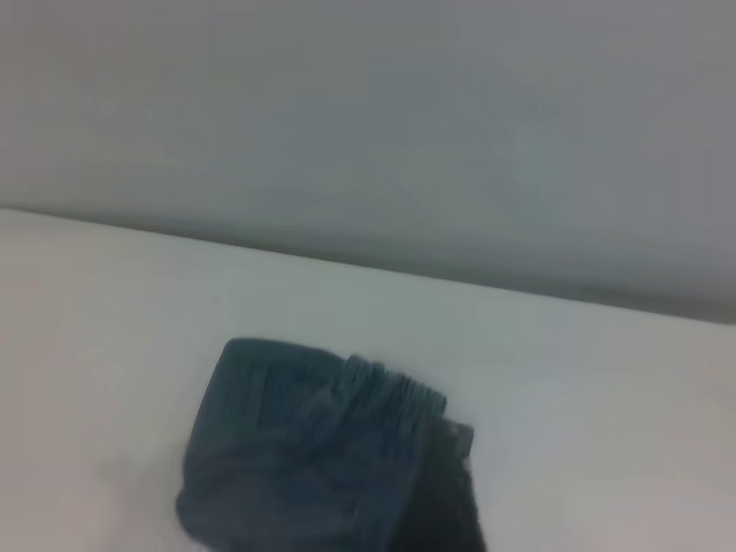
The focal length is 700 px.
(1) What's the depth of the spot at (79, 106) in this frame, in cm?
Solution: Roughly 81.2 cm.
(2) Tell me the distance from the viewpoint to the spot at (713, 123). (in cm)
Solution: The spot at (713, 123) sits about 63.5 cm away.
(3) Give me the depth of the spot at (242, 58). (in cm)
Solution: That's 69.3 cm.
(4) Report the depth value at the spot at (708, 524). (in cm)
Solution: 64.9 cm or so.
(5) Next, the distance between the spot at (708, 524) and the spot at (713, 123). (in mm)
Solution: Roughly 367 mm.
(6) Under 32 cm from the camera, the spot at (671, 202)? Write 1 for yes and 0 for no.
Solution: 0
